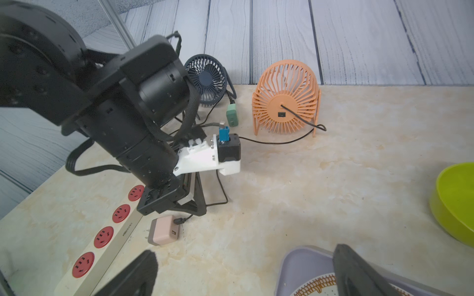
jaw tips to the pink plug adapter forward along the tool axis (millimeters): 149
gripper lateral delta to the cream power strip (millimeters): left by 251
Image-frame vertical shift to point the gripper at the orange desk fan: up
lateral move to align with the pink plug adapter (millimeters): left by 135
